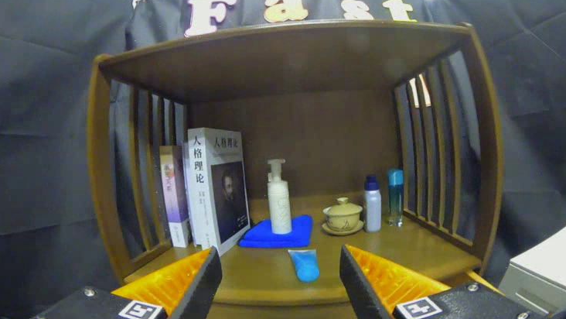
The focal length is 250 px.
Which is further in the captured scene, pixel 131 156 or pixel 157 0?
pixel 157 0

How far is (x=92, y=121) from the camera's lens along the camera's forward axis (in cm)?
26.6

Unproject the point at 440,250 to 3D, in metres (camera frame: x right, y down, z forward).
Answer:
(0.262, 0.179, 0.338)

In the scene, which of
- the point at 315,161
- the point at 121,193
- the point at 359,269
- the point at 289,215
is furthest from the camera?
the point at 121,193

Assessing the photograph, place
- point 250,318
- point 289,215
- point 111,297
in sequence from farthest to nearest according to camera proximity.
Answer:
point 289,215 > point 250,318 > point 111,297

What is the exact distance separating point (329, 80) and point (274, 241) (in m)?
0.380

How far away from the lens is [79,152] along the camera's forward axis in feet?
2.402

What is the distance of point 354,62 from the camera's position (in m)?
0.373

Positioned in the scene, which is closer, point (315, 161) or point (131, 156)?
point (131, 156)

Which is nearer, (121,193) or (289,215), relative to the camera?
(289,215)

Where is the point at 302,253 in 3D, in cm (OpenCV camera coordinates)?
(3.1, 16.9, 37.2)

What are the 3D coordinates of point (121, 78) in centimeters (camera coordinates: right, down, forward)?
(-26.6, -14.8, 33.6)

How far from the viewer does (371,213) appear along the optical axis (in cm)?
47.5

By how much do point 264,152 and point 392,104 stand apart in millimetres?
350

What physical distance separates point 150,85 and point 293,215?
461 millimetres

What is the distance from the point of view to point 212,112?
0.611 m

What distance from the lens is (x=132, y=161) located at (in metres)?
0.368

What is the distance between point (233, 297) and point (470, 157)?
1176mm

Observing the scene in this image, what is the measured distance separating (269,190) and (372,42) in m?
0.366

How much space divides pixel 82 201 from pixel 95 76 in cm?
73.0

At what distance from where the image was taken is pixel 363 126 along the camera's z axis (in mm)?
593

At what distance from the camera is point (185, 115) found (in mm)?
588

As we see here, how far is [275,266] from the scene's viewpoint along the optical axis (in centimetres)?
38.0
